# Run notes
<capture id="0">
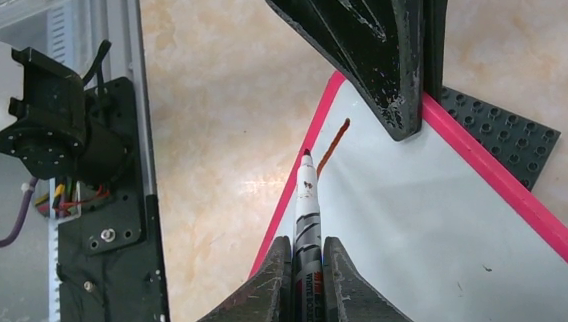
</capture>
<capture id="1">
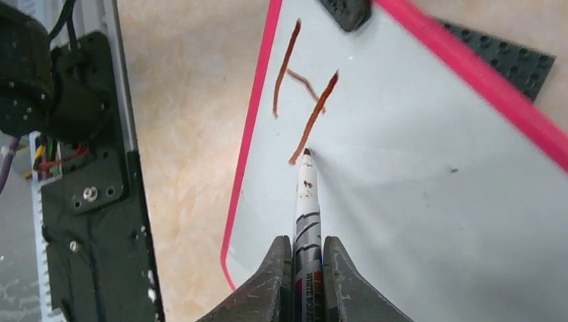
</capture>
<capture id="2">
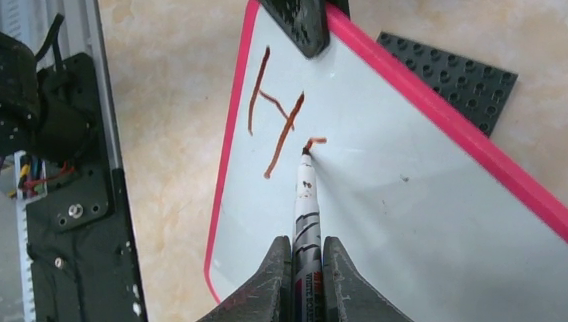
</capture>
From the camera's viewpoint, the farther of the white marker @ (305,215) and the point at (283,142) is the point at (283,142).
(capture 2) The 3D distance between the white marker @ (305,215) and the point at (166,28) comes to 408 millimetres.
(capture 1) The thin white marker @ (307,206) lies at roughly 154 millimetres from the camera.
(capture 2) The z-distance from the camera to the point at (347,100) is 158 millimetres.
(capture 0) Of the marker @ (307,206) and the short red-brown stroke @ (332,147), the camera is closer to the marker.
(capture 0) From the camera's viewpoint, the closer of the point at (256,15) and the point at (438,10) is the point at (438,10).
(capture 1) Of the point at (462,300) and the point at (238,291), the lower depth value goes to the point at (238,291).
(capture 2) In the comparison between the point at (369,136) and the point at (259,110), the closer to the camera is the point at (369,136).
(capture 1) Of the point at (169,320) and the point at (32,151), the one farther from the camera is the point at (32,151).
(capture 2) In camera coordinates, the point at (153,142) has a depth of 462 millimetres.
